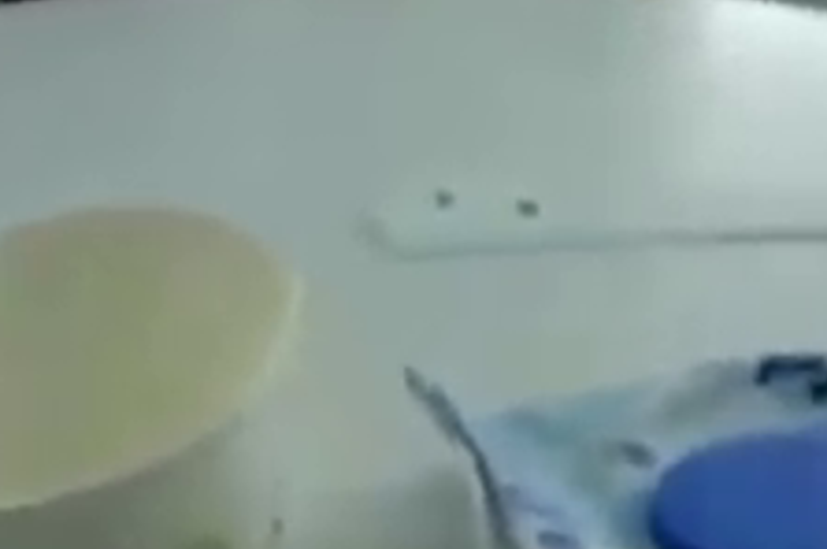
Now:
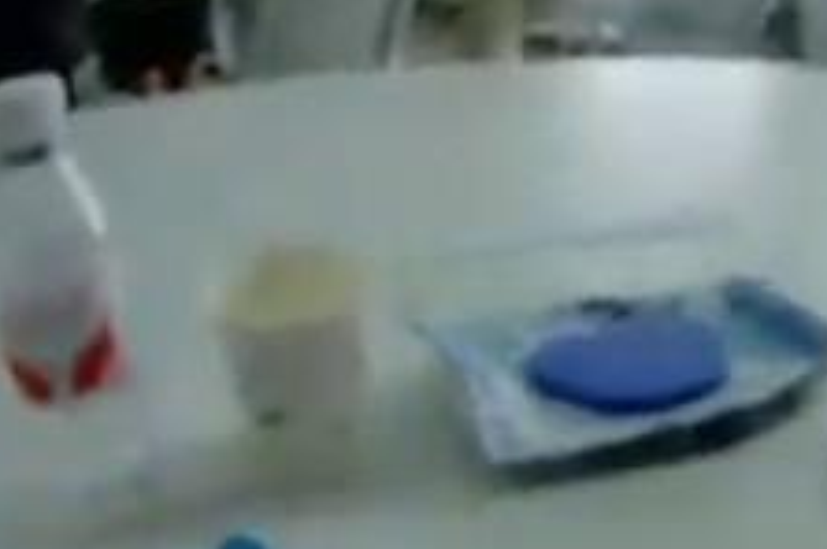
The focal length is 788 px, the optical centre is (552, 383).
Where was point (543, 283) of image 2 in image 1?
[681, 317]
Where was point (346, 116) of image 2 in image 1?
[417, 17]
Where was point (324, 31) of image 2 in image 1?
out of view
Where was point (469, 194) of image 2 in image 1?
[571, 133]
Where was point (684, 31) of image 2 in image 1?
out of view
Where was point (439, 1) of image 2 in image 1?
out of view
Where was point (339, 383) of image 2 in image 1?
out of view
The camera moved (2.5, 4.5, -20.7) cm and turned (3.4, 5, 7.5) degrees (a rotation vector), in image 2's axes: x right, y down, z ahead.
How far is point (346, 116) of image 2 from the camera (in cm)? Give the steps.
Same point in image 1: (417, 17)
Lens distortion: too large to triangulate
Depth by eye ≈ 78.2 cm
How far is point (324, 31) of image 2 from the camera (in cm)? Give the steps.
Same point in image 1: out of view, so can't triangulate
Depth by eye ≈ 151.5 cm
